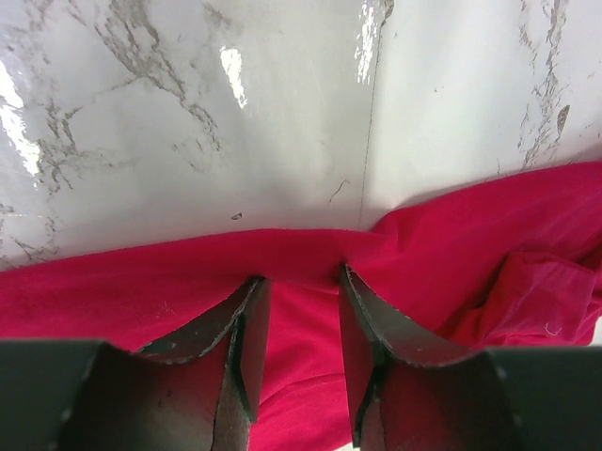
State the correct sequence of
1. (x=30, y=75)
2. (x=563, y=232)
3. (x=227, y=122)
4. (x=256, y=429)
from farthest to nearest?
(x=563, y=232), (x=256, y=429), (x=227, y=122), (x=30, y=75)

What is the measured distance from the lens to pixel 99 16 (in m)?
0.084

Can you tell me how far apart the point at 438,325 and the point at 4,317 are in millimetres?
209

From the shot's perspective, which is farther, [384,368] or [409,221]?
[409,221]

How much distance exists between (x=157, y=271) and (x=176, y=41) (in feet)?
0.237

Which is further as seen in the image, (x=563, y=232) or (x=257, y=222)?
(x=563, y=232)

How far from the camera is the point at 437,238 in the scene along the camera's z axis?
0.178 meters

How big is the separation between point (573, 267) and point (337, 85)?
0.212 metres

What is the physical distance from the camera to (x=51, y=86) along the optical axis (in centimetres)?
8.8

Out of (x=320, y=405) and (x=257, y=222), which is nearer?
(x=257, y=222)

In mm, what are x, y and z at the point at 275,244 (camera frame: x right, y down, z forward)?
(-12, 7, 140)

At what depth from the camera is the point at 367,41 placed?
4.53 inches

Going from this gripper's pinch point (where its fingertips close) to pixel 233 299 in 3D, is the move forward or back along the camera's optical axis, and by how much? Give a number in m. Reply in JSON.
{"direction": "back", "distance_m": 0.045}

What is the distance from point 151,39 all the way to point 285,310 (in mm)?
114

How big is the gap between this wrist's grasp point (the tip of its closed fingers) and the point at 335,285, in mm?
21

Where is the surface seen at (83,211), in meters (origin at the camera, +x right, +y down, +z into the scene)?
(-0.066, -0.004, 0.108)

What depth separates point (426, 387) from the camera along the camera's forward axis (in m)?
0.048

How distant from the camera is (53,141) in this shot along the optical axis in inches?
3.72

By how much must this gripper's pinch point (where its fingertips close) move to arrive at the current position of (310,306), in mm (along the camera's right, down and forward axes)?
(4, 18, 18)

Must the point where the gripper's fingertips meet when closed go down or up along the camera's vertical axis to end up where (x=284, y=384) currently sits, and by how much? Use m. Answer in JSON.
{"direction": "down", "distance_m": 0.063}

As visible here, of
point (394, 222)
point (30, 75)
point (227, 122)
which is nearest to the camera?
point (30, 75)

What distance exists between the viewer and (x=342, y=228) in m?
0.158

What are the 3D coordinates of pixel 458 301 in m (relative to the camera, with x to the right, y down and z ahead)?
(0.091, 0.044, 0.219)

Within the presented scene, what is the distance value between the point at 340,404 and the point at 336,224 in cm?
13.6

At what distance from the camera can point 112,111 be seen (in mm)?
96

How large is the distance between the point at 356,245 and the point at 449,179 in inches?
2.17

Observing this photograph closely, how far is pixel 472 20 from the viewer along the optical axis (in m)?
0.126
